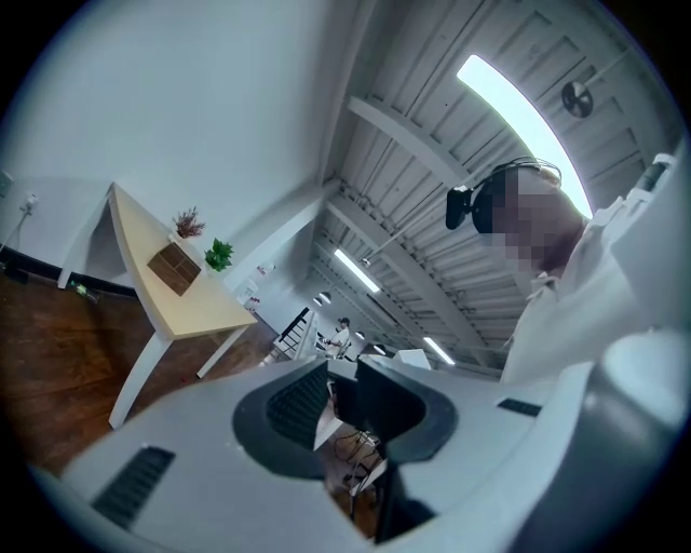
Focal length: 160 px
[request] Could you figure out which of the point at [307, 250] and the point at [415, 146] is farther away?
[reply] the point at [307, 250]
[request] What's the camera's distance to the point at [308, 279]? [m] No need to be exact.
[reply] 4.8 metres
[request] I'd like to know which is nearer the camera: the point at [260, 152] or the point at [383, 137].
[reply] the point at [260, 152]
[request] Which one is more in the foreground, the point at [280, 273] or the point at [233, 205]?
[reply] the point at [233, 205]
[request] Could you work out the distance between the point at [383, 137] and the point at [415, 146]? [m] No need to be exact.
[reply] 0.6 metres
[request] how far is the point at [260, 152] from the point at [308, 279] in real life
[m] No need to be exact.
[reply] 3.8 metres
